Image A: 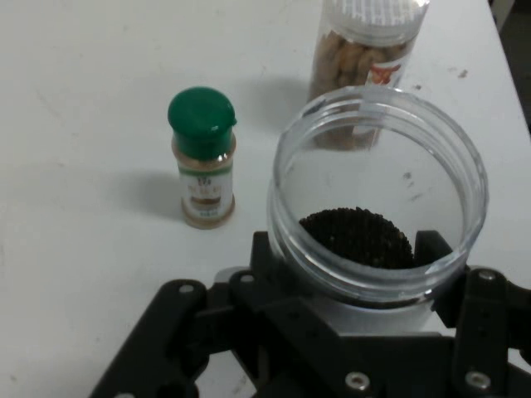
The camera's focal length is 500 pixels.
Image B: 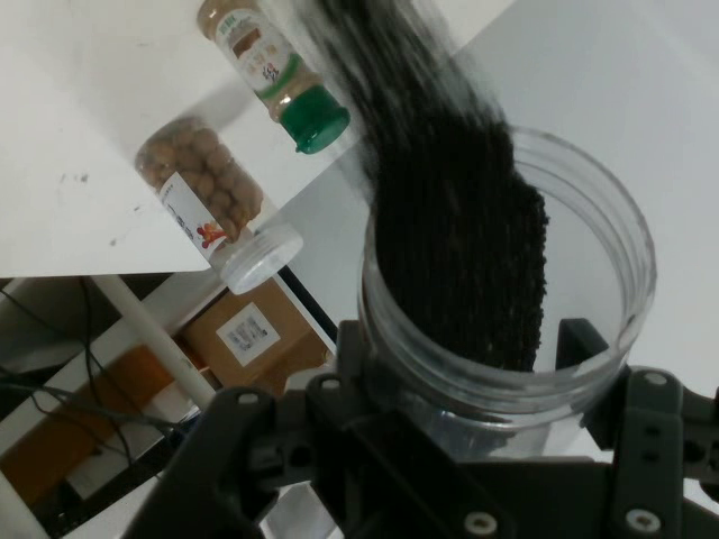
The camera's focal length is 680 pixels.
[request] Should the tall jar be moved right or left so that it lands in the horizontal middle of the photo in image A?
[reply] left
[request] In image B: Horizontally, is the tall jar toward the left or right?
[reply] left
